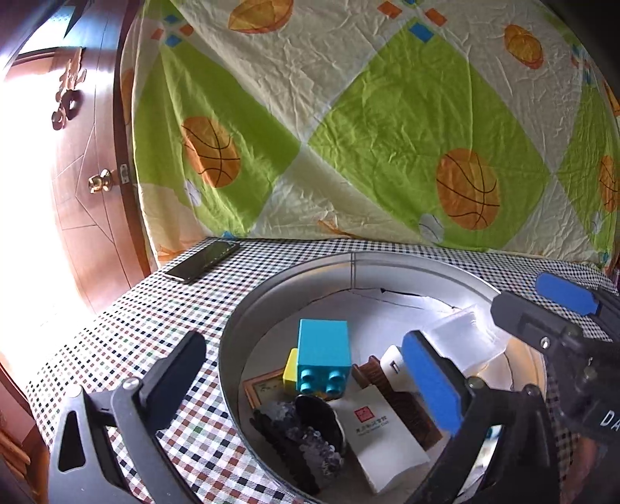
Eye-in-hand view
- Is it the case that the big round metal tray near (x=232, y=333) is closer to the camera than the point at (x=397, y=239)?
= yep
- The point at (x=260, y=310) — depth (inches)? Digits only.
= 9.3
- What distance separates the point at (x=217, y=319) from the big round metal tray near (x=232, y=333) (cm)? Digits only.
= 11.0
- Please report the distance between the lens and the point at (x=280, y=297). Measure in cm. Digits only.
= 25.8
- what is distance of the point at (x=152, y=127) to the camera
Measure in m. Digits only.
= 0.408
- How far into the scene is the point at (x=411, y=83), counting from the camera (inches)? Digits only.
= 11.2
